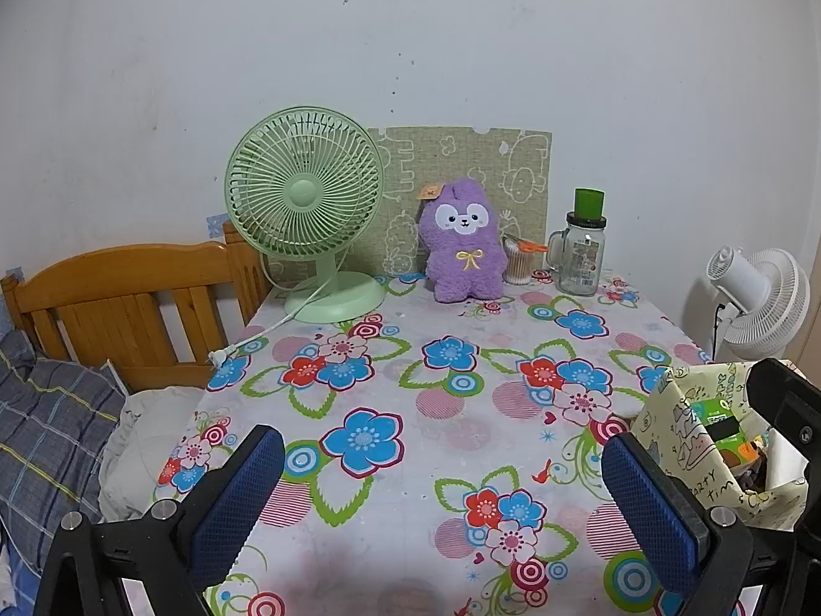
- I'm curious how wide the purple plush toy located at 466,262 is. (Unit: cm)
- I'd put it at 12.1 cm.
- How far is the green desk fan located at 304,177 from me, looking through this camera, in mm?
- It's about 432 mm away.
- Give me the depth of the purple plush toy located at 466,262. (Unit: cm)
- 61.0 cm from the camera.
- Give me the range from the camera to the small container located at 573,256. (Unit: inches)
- 24.8 in or so.
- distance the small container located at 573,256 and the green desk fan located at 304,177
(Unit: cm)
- It's about 45.0 cm.
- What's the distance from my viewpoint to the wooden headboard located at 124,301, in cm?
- Estimated at 64.7 cm.
